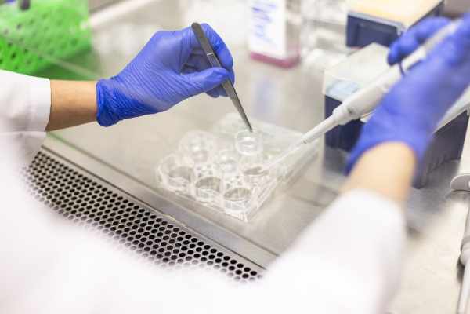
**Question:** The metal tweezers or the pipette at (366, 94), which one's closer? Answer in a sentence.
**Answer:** That would be the pipette.

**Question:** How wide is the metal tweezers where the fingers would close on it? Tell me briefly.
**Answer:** Maybe 1 centimetre.

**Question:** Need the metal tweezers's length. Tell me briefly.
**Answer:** About 13 centimetres, I think.

